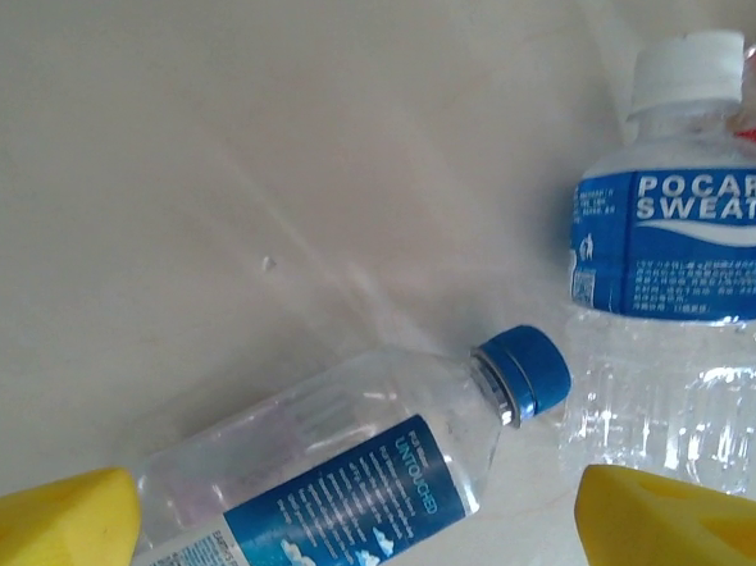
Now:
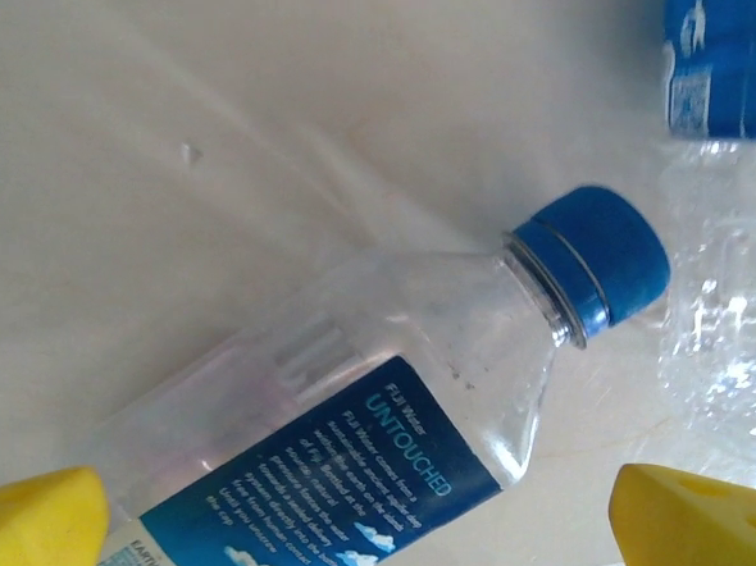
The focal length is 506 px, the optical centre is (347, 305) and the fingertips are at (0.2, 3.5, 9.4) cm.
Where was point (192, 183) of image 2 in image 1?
[264, 283]
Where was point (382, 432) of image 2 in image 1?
[402, 463]
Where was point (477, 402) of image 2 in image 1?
[460, 451]
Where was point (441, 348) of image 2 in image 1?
[442, 413]
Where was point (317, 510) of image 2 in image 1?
[350, 516]
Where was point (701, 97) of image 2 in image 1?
[590, 285]
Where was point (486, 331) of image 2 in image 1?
[464, 407]
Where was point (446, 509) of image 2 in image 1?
[431, 525]
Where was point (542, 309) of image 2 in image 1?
[497, 398]
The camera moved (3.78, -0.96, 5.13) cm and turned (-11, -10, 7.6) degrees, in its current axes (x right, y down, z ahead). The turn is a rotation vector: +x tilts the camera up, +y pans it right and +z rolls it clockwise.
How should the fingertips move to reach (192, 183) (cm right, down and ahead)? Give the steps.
Match in image 1: (264, 283)
Lens distortion: small
Without the rotation = (264, 283) rotated by (11, 10, -7.6) degrees = (343, 190)
Disparity in x = 343 - 192 = 151 px
Pixels from centre = 343 - 347 = -4 px
Depth = (focal length * move right - pixels from centre * move ahead) / disparity = (506 * 3.78 - (-4) * 5.13) / 151 = (1912.68 - (-20.52)) / 151 = 1933.2 / 151 = 12.8 cm
Right of the camera = (x - centre x) * depth / focal length = (192 - 347) * 12.8 / 506 = -3.9 cm
Down from the camera = (y - centre y) * depth / focal length = (183 - 305) * 12.8 / 506 = -3.1 cm
From the fingertips = (right, down, depth) - fingertips = (-3.9, -3.1, 12.8) - (0.2, 3.5, 9.4) = (-4.1, -6.6, 3.4) cm
Would the fingertips close on that exact spot? no
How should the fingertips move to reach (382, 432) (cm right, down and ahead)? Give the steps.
Match in image 1: (402, 463)
Lens distortion: small
Without the rotation = (402, 463) rotated by (11, 10, -7.6) degrees = (504, 351)
Disparity in x = 504 - 382 = 122 px
Pixels from centre = 504 - 347 = 157 px
Depth = (focal length * move right - pixels from centre * move ahead) / disparity = (506 * 3.78 - 157 * 5.13) / 122 = (1912.68 - 805.41) / 122 = 1107.27 / 122 = 9.1 cm
Right of the camera = (x - centre x) * depth / focal length = (382 - 347) * 9.1 / 506 = 0.6 cm
Down from the camera = (y - centre y) * depth / focal length = (432 - 305) * 9.1 / 506 = 2.3 cm
From the fingertips = (right, down, depth) - fingertips = (0.6, 2.3, 9.1) - (0.2, 3.5, 9.4) = (0.4, -1.2, -0.3) cm
Would the fingertips close on that exact spot? maybe
